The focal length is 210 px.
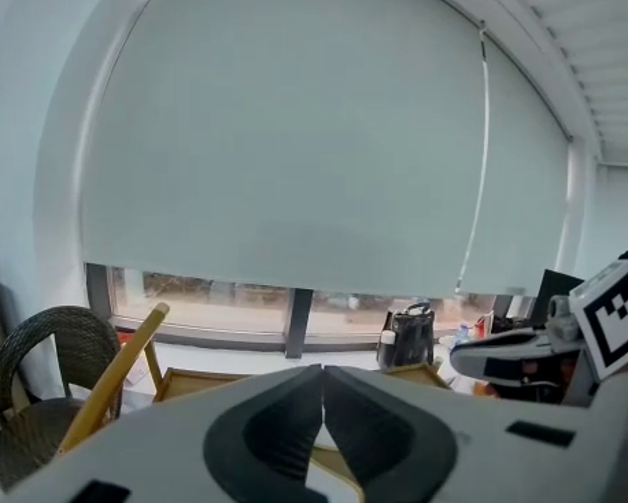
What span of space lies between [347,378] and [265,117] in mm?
780

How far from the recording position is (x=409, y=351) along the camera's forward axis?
845 millimetres

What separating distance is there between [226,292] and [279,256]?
43.9 centimetres

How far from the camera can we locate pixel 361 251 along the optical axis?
0.81 m

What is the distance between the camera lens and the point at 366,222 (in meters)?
0.79

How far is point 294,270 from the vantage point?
75.8cm

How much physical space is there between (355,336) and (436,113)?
1208 millimetres

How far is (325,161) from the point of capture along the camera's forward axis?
713mm

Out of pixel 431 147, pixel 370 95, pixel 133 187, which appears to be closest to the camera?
pixel 133 187

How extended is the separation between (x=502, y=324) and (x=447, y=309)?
45.5cm

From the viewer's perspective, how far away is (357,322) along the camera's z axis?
1.21 m

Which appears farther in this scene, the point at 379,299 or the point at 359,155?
the point at 379,299

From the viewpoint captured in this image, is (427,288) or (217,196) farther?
(427,288)

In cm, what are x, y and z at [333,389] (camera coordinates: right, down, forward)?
(1.0, 7.1, 9.3)

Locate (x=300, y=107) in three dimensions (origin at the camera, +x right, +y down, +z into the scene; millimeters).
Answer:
(-48, -511, 658)

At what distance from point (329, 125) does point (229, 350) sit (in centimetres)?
102.4

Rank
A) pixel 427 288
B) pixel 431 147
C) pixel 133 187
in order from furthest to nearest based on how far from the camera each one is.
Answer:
1. pixel 427 288
2. pixel 431 147
3. pixel 133 187

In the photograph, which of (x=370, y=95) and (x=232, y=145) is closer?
(x=232, y=145)

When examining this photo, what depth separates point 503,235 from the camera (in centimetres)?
104.7

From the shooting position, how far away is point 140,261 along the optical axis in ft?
2.04

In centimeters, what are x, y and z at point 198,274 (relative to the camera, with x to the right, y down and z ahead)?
(-41.1, 7.9, 68.1)

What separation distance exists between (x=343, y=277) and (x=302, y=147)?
50.9 centimetres

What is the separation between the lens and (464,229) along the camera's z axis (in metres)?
0.93
